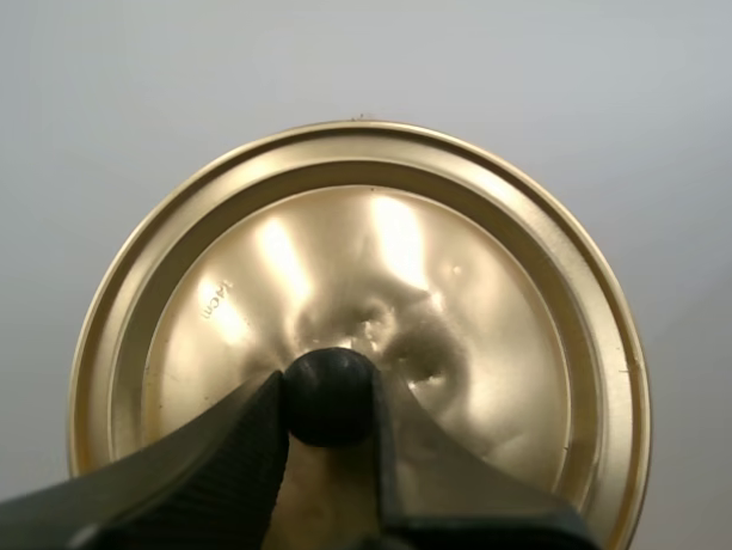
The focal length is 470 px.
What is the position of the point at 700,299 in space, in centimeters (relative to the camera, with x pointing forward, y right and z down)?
(49.6, 36.8, 2.7)

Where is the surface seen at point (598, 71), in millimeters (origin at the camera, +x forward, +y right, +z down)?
(465, 239, -209)

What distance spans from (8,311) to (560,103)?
58.9cm

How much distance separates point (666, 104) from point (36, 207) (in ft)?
2.127

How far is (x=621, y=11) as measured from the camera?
0.464 metres

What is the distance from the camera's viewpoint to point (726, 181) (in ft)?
1.574

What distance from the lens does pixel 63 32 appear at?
448 millimetres

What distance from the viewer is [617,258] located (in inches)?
19.14

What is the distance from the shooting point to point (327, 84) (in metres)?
0.462

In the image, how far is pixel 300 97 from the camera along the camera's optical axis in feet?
1.520

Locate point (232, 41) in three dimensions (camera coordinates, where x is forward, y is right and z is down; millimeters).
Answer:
(456, -131, -230)

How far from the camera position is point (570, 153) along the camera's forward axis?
18.59 inches

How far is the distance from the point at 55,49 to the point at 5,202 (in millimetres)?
157

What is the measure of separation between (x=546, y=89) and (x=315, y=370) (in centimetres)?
44.9

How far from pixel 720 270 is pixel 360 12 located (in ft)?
1.546

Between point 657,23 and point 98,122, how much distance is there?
573mm

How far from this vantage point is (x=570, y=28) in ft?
1.520

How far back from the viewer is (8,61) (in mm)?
450
